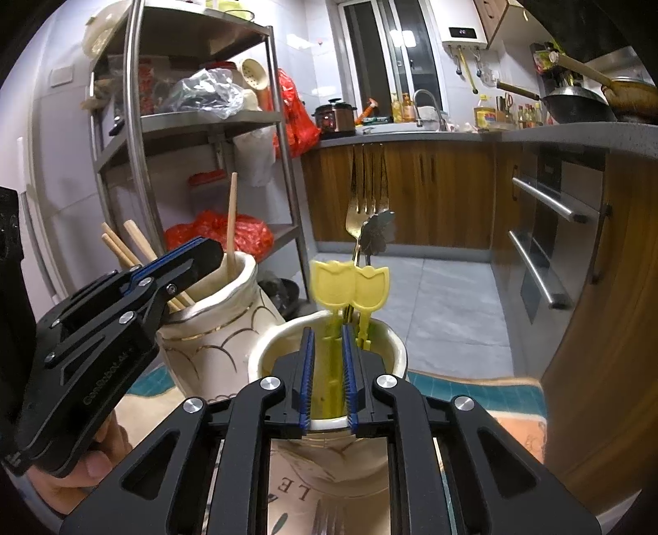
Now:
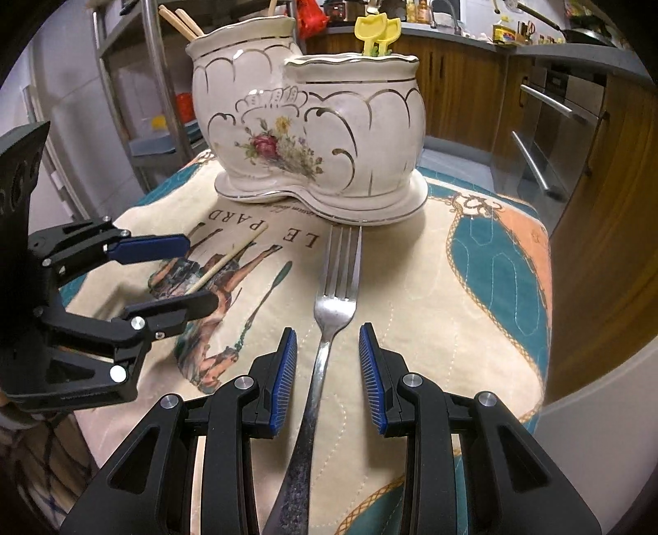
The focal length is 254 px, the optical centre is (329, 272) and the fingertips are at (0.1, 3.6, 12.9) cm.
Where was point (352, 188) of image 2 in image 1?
[338, 469]
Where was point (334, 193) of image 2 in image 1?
[322, 471]
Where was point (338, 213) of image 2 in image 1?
[326, 489]
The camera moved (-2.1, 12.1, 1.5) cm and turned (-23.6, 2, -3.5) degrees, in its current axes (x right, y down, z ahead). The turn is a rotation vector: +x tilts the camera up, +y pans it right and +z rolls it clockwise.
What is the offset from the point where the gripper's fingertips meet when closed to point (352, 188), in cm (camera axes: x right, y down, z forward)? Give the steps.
In image 1: (338, 469)
Lens distortion: too large to triangulate
Estimated depth ≈ 14.4 cm
Right of the camera ≈ 1.3 cm
Down from the camera ≈ -5.0 cm
From the fingertips = (right, down, depth) - fingertips = (1.3, -5.0, 14.4) - (0.1, 3.6, 12.9) = (1.2, -8.6, 1.5) cm
Would closing now pinch that exact spot? no
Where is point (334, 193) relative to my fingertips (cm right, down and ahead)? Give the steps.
In image 1: (322, 471)
Lens distortion: too large to triangulate
Estimated depth ≈ 15.3 cm
Right of the camera = (x - centre x) × depth / focal length = (334 - 329) × 15.3 / 254 = 0.3 cm
Down from the camera = (y - centre y) × depth / focal length = (193 - 272) × 15.3 / 254 = -4.8 cm
From the fingertips = (right, down, depth) - fingertips = (0.3, -4.8, 15.3) - (0.1, 3.6, 12.9) = (0.2, -8.4, 2.4) cm
Would closing now pinch that exact spot? no
